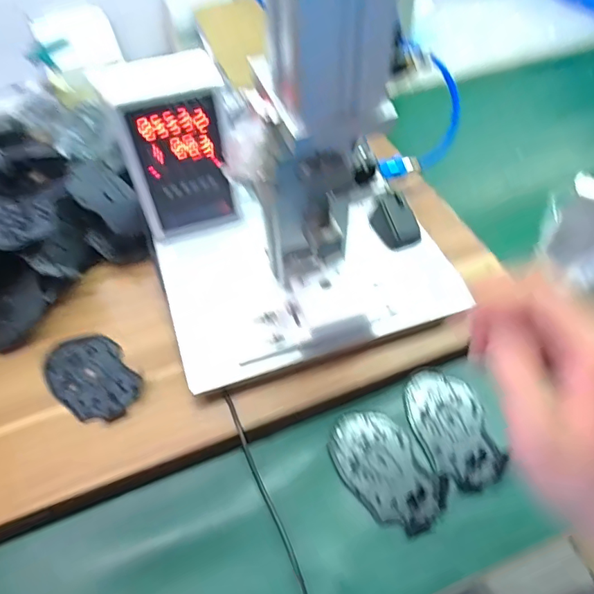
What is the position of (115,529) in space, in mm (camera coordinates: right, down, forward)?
(-164, 209, 441)

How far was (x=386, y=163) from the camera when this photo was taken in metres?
0.618

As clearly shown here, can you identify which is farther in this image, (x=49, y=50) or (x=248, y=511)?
(x=49, y=50)

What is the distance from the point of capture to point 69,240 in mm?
557

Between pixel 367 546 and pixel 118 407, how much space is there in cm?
26.4

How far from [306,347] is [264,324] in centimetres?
4.9

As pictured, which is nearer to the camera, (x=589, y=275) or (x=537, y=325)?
(x=537, y=325)

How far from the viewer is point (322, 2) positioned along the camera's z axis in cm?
25.3

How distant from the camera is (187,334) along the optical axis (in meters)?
0.490

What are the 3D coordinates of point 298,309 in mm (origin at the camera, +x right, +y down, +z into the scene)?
(1, 13, 482)

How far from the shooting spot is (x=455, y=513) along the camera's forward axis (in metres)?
0.435

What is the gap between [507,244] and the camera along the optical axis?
2.039 feet

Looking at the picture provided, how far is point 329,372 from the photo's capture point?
1.623 ft

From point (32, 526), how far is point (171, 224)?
0.329 metres

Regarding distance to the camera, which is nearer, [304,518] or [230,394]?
[304,518]

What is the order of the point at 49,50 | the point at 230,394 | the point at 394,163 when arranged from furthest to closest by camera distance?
the point at 49,50 > the point at 394,163 > the point at 230,394

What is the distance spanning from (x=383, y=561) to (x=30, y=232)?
482 mm

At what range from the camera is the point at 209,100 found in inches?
18.50

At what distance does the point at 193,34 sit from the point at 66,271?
23.08 inches

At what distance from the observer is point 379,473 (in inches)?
17.84

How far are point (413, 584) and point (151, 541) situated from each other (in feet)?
0.753

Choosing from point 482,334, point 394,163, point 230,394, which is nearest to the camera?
point 482,334

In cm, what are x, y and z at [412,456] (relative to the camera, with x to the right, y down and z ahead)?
(10.9, 15.1, 46.3)
